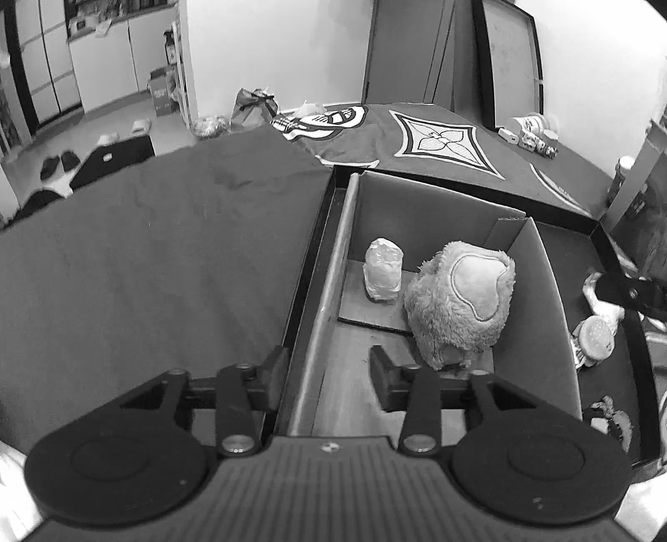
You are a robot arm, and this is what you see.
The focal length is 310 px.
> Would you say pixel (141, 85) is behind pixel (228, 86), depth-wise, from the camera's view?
yep
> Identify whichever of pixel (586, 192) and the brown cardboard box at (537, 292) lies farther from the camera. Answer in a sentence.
Pixel (586, 192) is farther.
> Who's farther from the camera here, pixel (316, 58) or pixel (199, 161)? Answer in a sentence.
I think pixel (316, 58).
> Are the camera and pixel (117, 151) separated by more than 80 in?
nope
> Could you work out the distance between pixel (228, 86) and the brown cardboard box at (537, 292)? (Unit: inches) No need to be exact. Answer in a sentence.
I get 54 in.
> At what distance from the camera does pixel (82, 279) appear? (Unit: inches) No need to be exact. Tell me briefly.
Depth: 10 in.
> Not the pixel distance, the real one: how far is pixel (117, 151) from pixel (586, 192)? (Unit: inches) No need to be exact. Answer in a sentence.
I'd say 55 in.
